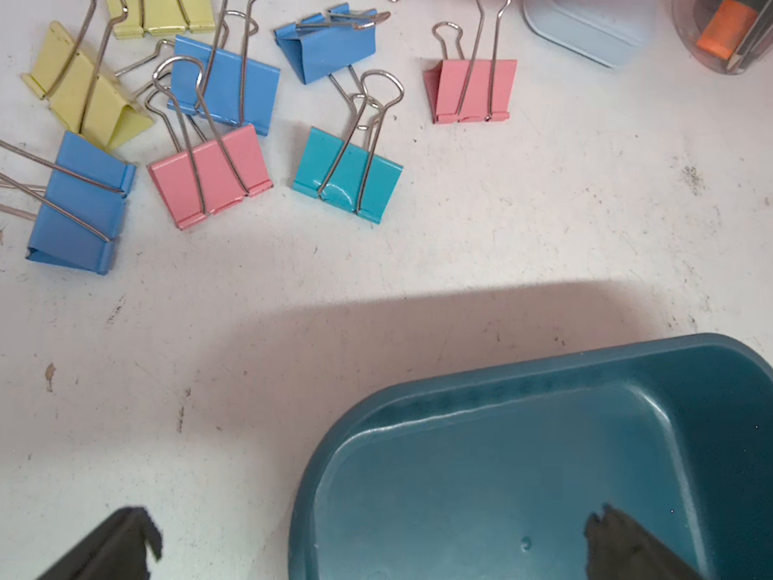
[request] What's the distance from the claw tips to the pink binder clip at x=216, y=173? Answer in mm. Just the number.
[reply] 178
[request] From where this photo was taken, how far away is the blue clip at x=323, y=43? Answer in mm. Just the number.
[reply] 255
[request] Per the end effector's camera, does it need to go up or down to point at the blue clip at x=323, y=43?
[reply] up
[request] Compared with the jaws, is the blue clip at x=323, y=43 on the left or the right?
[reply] left
